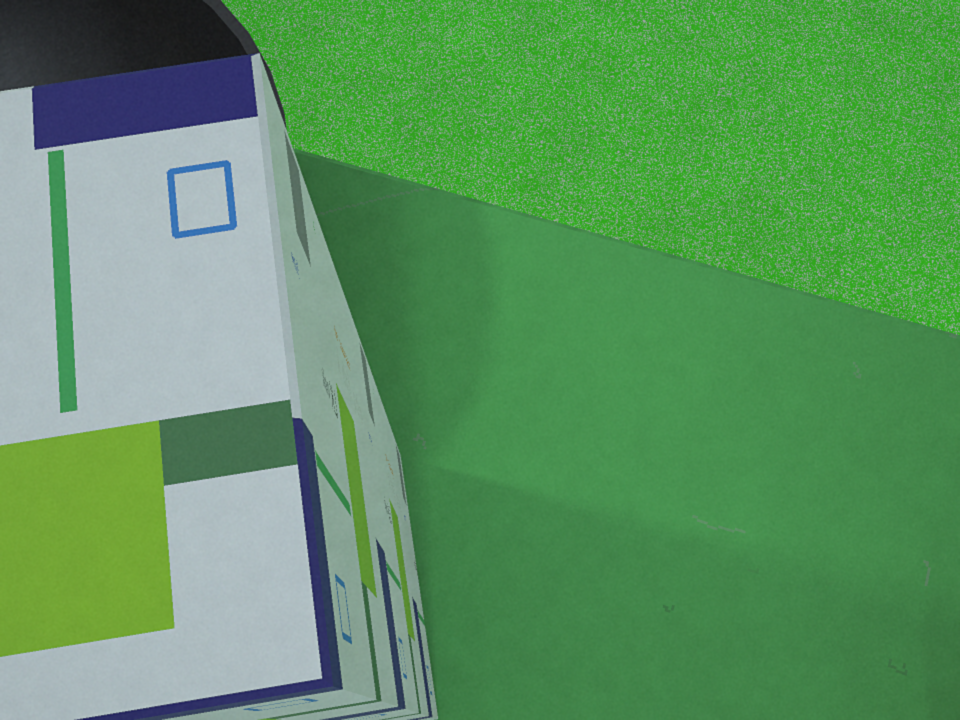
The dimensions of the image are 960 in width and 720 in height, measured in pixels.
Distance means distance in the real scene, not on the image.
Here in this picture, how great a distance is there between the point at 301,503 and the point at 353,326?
9.6cm

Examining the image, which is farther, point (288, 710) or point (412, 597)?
point (412, 597)

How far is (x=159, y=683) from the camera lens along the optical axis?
10.3cm

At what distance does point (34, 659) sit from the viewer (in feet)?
0.340

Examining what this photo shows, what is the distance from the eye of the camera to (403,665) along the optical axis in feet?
0.632

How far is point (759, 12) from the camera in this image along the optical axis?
127.5 cm

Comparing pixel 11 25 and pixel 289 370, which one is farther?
pixel 11 25

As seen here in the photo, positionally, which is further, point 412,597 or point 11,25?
point 11,25

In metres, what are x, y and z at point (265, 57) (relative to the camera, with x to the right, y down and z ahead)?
(-0.236, -0.333, 1.267)

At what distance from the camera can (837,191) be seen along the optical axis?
3.954 feet

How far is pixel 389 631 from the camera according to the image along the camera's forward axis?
175 mm

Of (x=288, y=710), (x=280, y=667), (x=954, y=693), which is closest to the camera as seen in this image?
(x=280, y=667)

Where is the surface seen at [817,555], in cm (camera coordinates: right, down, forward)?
(8.5, 4.9, 29.1)

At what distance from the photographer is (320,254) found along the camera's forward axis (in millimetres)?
159

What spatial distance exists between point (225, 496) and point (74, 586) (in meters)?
0.016

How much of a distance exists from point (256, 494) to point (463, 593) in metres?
0.188

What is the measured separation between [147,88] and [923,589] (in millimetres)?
237

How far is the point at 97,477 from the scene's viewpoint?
109 mm

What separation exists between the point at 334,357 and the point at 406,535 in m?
0.119

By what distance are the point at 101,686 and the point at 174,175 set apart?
5.1 centimetres

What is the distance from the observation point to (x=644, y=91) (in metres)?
1.246

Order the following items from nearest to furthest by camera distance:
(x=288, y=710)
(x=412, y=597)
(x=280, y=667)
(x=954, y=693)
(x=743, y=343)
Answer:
(x=280, y=667)
(x=288, y=710)
(x=412, y=597)
(x=954, y=693)
(x=743, y=343)

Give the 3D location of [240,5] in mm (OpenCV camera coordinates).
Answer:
(-268, -396, 1288)
